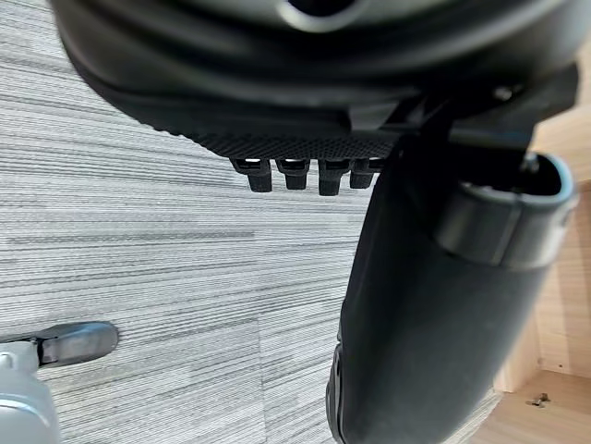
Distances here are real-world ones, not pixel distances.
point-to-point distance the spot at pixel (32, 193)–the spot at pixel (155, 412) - 0.460m
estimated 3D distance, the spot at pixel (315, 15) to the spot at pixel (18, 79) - 0.731m
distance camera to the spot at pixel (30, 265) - 0.463m
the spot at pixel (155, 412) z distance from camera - 0.535m
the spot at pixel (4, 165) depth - 0.458m
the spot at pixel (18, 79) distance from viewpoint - 0.479m
